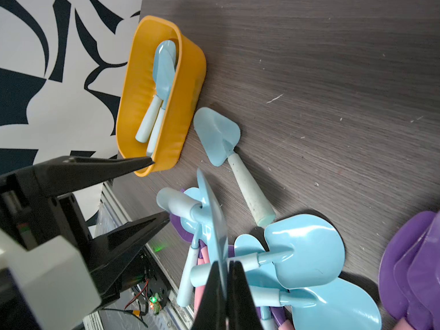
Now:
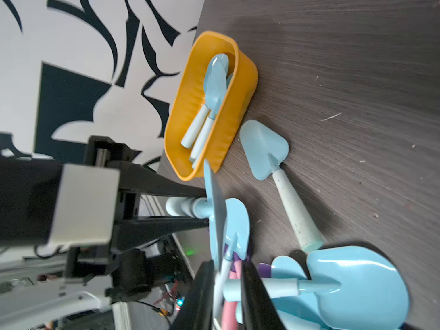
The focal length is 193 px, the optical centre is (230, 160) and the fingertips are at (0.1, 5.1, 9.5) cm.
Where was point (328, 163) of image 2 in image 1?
[276, 142]
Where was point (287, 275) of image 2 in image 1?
[248, 251]
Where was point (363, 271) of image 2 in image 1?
[310, 235]
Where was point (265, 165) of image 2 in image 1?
[221, 151]
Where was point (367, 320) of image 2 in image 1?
[315, 276]
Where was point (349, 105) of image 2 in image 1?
[288, 86]
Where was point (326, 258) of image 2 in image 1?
[280, 229]
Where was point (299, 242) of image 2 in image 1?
[255, 218]
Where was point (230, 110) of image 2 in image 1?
[181, 99]
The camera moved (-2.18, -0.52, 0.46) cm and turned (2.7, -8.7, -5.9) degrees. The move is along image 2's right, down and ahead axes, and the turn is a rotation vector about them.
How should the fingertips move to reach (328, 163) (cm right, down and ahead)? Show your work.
Match in image 1: (276, 142)
Lens distortion: small
With the camera's turn undone = (276, 142) rotated by (-2.7, 8.7, 5.9) degrees = (309, 157)
Parallax in x = 309 - 328 = -19 px
Pixels from centre = 309 - 230 = 79 px
Depth = (focal length * move right - pixels from centre * move ahead) / parallax = (193 * (-2.18) - 79 * 0.46) / (-19) = (-420.74 - 36.34) / (-19) = -457.08 / (-19) = 24.1 cm
Right of the camera = (x - centre x) * depth / focal length = (328 - 230) * 24.1 / 193 = 12.2 cm
Down from the camera = (y - centre y) * depth / focal length = (163 - 160) * 24.1 / 193 = 0.4 cm
From the fingertips = (right, down, depth) - fingertips = (12.2, 0.4, 24.1) - (0.1, 5.1, 9.5) = (12.1, -4.7, 14.6) cm
Would closing now pinch that exact spot? no
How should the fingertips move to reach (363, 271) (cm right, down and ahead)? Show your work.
Match in image 1: (310, 235)
Lens distortion: small
With the camera's turn undone = (310, 235) rotated by (-2.7, 8.7, 5.9) degrees = (339, 262)
Parallax in x = 339 - 363 = -24 px
Pixels from centre = 339 - 230 = 109 px
Depth = (focal length * move right - pixels from centre * move ahead) / parallax = (193 * (-2.18) - 109 * 0.46) / (-24) = (-420.74 - 50.14) / (-24) = -470.88 / (-24) = 19.6 cm
Right of the camera ~ 13.5 cm
Down from the camera ~ 10.6 cm
From the fingertips = (right, down, depth) - fingertips = (13.5, 10.6, 19.6) - (0.1, 5.1, 9.5) = (13.4, 5.5, 10.1) cm
Would closing now pinch that exact spot? no
